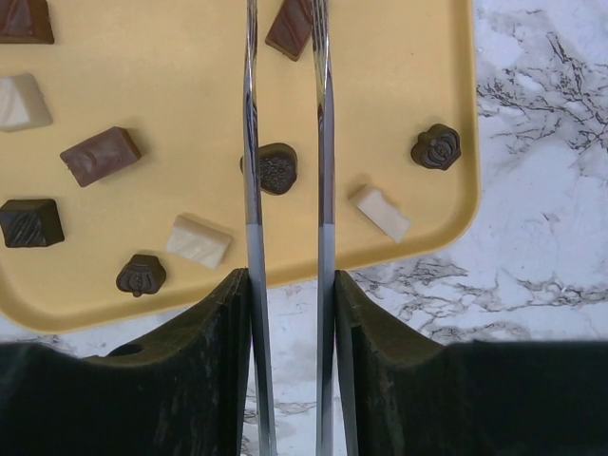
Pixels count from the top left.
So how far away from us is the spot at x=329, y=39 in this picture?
The spot at x=329, y=39 sits about 0.200m away.
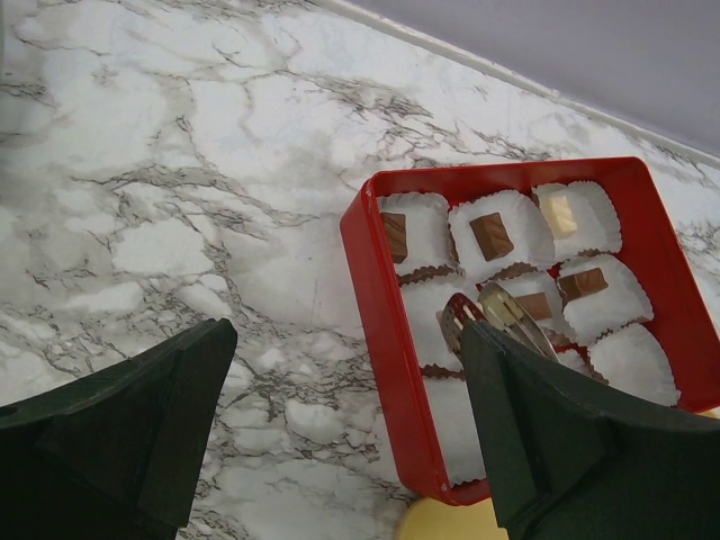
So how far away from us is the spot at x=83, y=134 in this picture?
The spot at x=83, y=134 sits about 0.287m away.
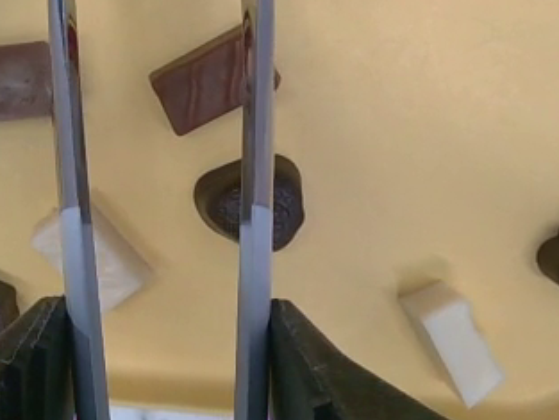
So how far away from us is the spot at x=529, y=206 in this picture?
The spot at x=529, y=206 sits about 0.234m away.
